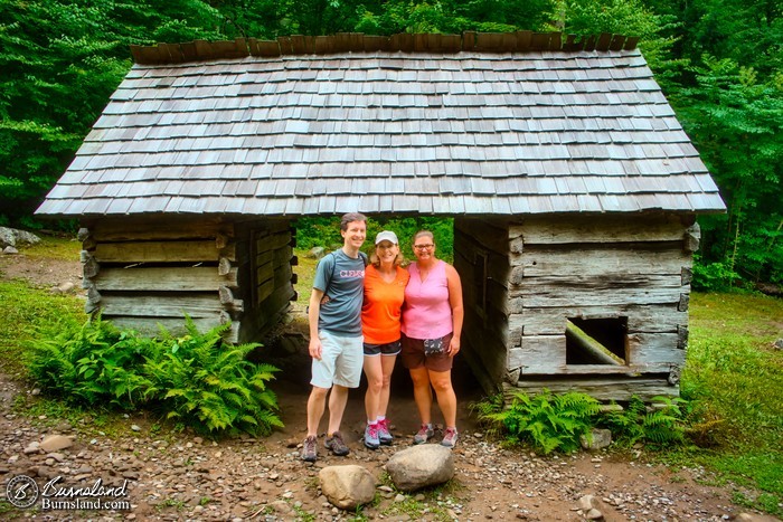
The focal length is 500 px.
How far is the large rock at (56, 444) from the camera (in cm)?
447.3
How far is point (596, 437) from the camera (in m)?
5.398
